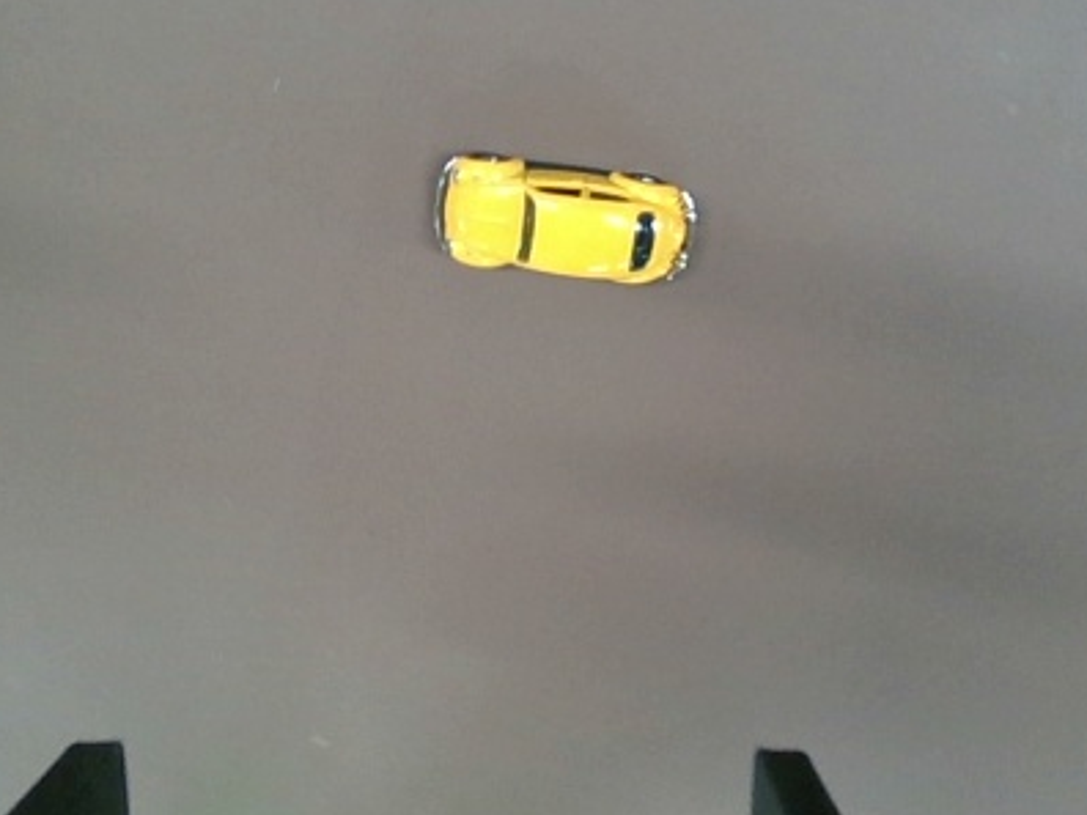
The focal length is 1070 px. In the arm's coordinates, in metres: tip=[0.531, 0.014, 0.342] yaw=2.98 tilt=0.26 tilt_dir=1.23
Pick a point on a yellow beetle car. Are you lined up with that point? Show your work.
Yellow beetle car: pixel (553, 218)
Spot straight below the gripper: (520, 255)
Error right in the image ≈ 0.014 m
Error up in the image ≈ 0.018 m
Image right, in the arm's axes = (cos(yaw), sin(yaw)) = (cos(2.98), sin(2.98)) = (-0.987, 0.161)
Image up, in the arm's axes = (-sin(yaw), cos(yaw)) = (-0.161, -0.987)
Move = error right × image right + error up × image up = 0.014 × (-0.987, 0.161) + 0.018 × (-0.161, -0.987) = (-0.017, -0.016) m
New position = tip + move = (0.531, 0.014) + (-0.017, -0.016) = (0.514, -0.002) m
Distance to move = √((-0.017)² + (-0.016)²) = 0.023 m
Lined up (within 0.02 m)? 0.023 ≥ 0.02, so no
